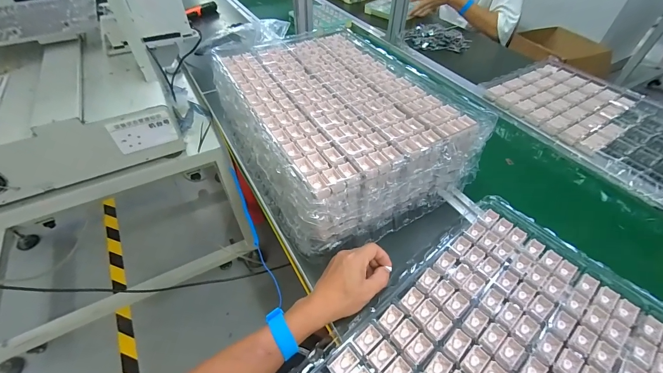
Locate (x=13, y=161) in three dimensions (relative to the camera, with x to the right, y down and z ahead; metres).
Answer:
(-0.626, -0.048, 0.584)

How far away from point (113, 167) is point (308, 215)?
55.8cm

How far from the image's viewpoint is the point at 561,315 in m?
0.412

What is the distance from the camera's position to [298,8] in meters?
0.792

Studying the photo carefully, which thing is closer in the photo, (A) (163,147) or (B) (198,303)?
(A) (163,147)

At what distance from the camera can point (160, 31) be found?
0.794m

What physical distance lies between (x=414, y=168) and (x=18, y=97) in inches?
33.96

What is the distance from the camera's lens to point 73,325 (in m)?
1.057

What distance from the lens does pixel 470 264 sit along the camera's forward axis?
1.525 feet

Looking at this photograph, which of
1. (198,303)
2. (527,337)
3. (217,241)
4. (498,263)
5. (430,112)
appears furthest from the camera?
(217,241)

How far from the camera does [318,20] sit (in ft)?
3.731

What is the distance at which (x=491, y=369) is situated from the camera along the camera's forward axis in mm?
374

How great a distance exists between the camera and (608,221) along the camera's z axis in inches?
25.39

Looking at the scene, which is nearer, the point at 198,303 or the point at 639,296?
the point at 639,296

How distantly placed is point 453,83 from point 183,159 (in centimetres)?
76.0

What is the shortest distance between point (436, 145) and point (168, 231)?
132.7 cm

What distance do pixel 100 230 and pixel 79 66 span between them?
35.84 inches

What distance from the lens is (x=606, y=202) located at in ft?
2.070

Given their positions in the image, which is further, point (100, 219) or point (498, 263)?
point (100, 219)

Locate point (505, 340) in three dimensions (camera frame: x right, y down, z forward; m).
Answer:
(0.229, 0.203, 0.391)

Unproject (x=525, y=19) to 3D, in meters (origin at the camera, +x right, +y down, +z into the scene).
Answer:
(1.413, -1.218, 2.163)

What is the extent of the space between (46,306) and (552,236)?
160.7cm

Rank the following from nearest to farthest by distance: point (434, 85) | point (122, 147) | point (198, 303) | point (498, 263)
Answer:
point (498, 263)
point (434, 85)
point (122, 147)
point (198, 303)
